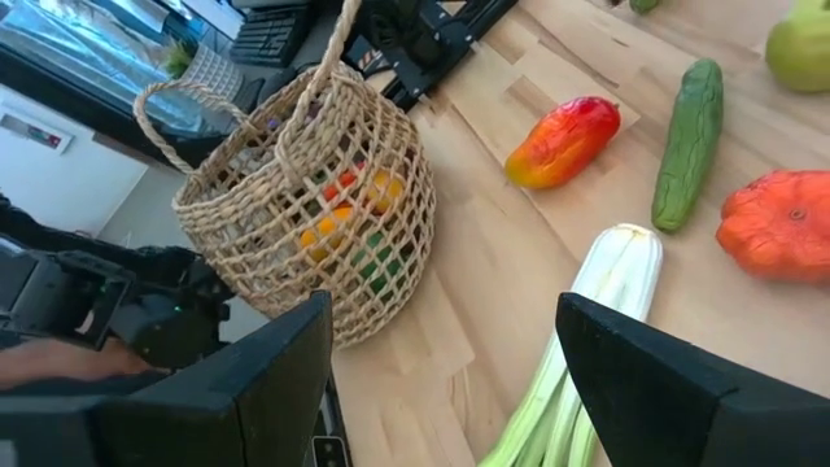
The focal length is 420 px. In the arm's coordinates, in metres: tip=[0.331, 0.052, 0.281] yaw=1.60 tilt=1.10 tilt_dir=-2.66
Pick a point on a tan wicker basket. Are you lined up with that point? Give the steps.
Tan wicker basket: at (305, 206)
Where the gripper would land if lowered vertically: (690, 431)
Gap right in the image ~ -0.240 m
Gap up in the image ~ 0.207 m
Image right, in the arm's axes = (cos(yaw), sin(yaw)) = (cos(1.60), sin(1.60)) = (-0.029, 1.000)
Image up, in the arm's axes = (-sin(yaw), cos(yaw)) = (-1.000, -0.029)
Move = gap right * image right + gap up * image up = -0.240 * (-0.029, 1.000) + 0.207 * (-1.000, -0.029) = (-0.200, -0.246) m
Target = tip + move = (0.331, 0.052) + (-0.200, -0.246) = (0.131, -0.194) m
Distance to move = sqrt((-0.200)**2 + (-0.246)**2) = 0.317 m
Lined up (within 0.02 m)? 0.317 >= 0.02, so no
